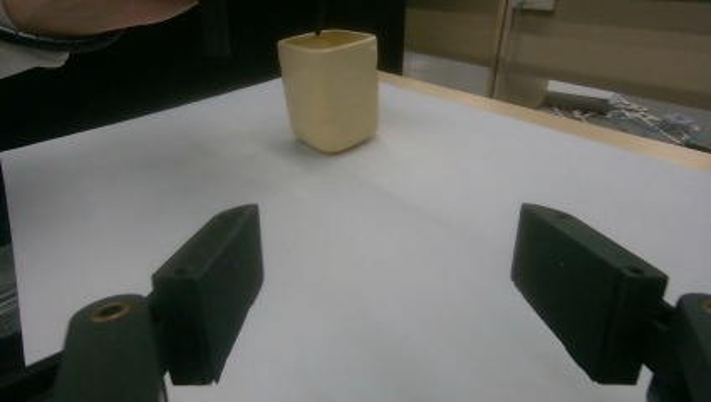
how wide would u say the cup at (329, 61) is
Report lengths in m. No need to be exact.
A grasp on the cup at (329, 61) requires a jaw opening of about 0.10 m.

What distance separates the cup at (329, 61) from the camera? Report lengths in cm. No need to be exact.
The cup at (329, 61) is at a depth of 34 cm.

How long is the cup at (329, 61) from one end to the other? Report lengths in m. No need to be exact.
The length of the cup at (329, 61) is about 0.14 m.

